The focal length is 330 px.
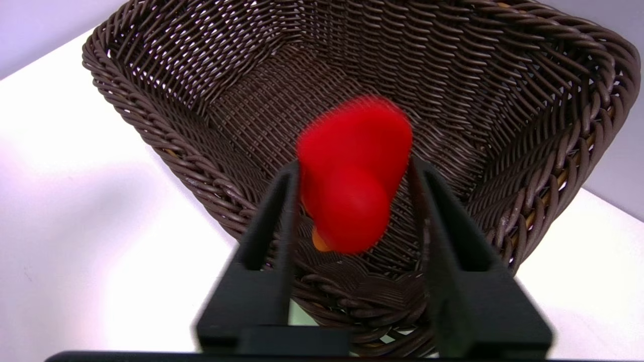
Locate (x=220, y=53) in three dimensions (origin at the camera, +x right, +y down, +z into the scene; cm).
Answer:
(-9.4, -11.6, 29.1)

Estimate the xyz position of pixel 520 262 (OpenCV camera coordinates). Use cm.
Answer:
(7.1, 2.9, 11.7)

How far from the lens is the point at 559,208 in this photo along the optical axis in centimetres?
12.3

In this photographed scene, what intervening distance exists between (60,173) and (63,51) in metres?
0.194

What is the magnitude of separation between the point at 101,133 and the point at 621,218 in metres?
0.439

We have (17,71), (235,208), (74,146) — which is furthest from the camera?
(17,71)

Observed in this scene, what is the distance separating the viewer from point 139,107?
0.607ft

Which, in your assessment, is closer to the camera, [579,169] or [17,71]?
[579,169]

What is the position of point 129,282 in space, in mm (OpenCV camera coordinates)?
(-144, 73, 238)

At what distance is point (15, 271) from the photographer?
0.253 meters

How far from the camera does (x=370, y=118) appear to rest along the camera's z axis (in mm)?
103

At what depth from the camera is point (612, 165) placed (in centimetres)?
20.8

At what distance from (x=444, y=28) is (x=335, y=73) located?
0.367 ft

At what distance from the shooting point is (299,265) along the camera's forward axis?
0.126 meters

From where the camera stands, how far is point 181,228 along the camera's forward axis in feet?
0.839

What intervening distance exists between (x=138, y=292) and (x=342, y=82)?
236mm

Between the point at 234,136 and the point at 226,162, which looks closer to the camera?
the point at 226,162

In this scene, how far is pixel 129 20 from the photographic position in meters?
0.234

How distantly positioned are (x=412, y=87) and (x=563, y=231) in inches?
5.93

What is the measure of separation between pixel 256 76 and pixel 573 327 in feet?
1.012

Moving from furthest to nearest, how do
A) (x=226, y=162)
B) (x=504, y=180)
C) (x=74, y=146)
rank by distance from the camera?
1. (x=74, y=146)
2. (x=226, y=162)
3. (x=504, y=180)

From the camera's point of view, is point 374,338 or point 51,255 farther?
point 51,255

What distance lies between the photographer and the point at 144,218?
264 mm
